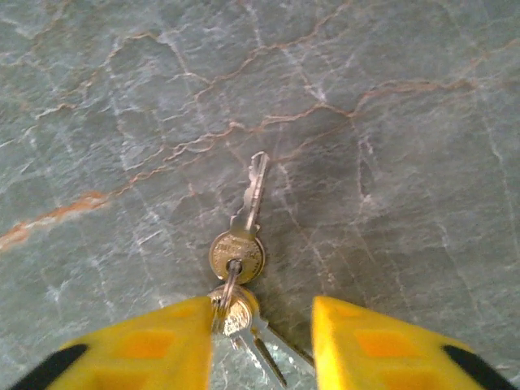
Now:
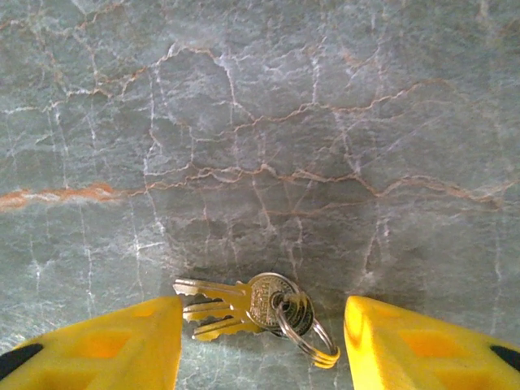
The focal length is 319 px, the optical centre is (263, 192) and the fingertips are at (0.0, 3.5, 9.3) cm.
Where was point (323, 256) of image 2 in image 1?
[316, 194]
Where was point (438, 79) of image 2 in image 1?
out of view
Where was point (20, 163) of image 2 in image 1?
[12, 197]
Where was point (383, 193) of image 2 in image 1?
[354, 112]
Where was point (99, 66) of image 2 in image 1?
[56, 82]
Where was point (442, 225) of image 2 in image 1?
[424, 124]
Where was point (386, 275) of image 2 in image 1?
[384, 193]
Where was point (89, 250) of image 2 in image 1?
[96, 260]
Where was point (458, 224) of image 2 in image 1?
[440, 118]
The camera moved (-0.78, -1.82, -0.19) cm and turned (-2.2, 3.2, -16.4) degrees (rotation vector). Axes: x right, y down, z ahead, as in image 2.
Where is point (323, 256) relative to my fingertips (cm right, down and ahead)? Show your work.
In image 1: (316, 194)
Lens distortion: small
Corrected for the turn = (316, 194) rotated by (2.2, -3.2, 16.4) degrees = (297, 194)
Disparity in y = 194 - 256 = -62 px
Pixels from centre = 194 - 192 = 2 px
Depth = (focal length * move down - pixels from centre * move ahead) / disparity = (319 * (-1.82) - 2 * (-0.19)) / (-62) = (-580.58 - (-0.38)) / (-62) = -580.2 / (-62) = 9.4 cm
Right of the camera = (x - centre x) * depth / focal length = (323 - 263) * 9.4 / 319 = 1.8 cm
Down from the camera = (y - centre y) * depth / focal length = (256 - 192) * 9.4 / 319 = 1.9 cm
From the fingertips = (right, down, depth) - fingertips = (1.8, 1.9, 9.4) - (0.0, 3.5, 9.3) = (1.8, -1.6, 0.1) cm
If I closed now, would that point be between the fingertips? maybe
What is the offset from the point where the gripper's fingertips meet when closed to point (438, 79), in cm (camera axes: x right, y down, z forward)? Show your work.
In image 1: out of view, so can't triangulate
Depth by eye: about 8.3 cm
Right of the camera = (x - centre x) * depth / focal length = (438 - 263) * 8.3 / 319 = 4.6 cm
Down from the camera = (y - centre y) * depth / focal length = (79 - 192) * 8.3 / 319 = -2.9 cm
From the fingertips = (right, down, depth) - fingertips = (4.6, -2.9, 8.3) - (0.0, 3.5, 9.3) = (4.6, -6.4, -1.0) cm
If I closed now, would that point be between the fingertips? no
